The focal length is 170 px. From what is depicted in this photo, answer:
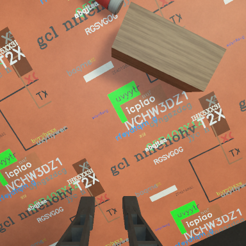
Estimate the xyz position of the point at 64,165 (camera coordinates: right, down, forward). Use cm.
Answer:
(-7.0, 5.1, 19.9)

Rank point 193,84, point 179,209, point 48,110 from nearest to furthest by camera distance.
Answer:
point 193,84
point 48,110
point 179,209

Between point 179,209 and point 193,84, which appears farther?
point 179,209

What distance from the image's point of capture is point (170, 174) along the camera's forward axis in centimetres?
20.9

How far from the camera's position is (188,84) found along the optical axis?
6.17 inches

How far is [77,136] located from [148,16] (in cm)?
13.8

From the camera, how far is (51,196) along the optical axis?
204 mm

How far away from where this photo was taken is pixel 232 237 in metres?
0.388

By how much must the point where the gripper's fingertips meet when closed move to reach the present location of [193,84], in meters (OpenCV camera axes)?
(0.073, -0.094, 0.029)

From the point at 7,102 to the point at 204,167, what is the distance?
0.241 m

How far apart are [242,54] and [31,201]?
0.973ft

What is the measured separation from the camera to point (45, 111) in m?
0.187

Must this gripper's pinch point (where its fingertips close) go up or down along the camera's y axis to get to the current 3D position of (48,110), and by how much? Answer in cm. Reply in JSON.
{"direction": "up", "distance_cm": 7.4}

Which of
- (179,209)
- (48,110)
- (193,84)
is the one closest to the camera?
(193,84)

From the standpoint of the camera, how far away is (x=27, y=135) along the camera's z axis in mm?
190

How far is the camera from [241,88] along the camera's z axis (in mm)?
197

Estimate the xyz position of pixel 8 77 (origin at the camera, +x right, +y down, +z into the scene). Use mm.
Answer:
(-126, -50, 178)

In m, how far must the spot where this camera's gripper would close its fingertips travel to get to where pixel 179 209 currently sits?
0.131

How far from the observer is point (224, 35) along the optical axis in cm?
18.7

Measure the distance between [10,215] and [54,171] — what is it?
0.084 metres

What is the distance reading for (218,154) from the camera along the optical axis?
20.8cm

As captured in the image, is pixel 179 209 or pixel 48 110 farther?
pixel 179 209

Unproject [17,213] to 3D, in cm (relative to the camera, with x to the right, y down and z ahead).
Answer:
(-13.3, 11.4, 20.5)

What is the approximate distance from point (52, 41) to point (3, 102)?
8.7 centimetres

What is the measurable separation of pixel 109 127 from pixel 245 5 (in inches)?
7.45
